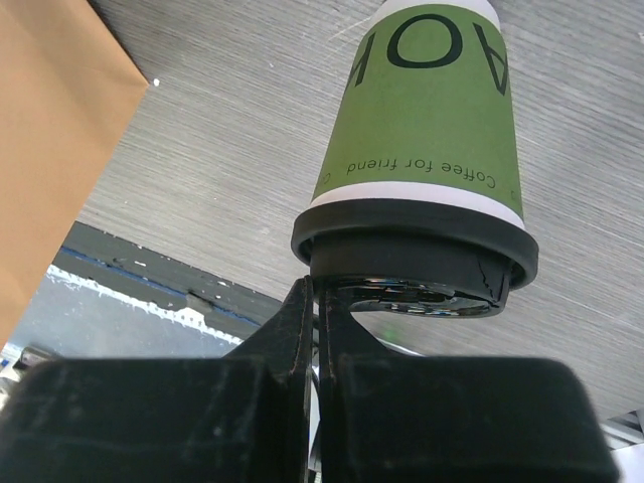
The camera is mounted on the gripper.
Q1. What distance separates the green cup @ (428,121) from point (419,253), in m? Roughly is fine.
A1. 0.04

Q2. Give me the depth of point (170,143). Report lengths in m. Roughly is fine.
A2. 0.29

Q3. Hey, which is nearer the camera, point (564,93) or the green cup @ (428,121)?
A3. green cup @ (428,121)

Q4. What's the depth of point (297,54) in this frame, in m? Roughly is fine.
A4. 0.22

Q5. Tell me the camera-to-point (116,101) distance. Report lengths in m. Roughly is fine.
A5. 0.23

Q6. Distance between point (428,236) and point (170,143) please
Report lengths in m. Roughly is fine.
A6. 0.24

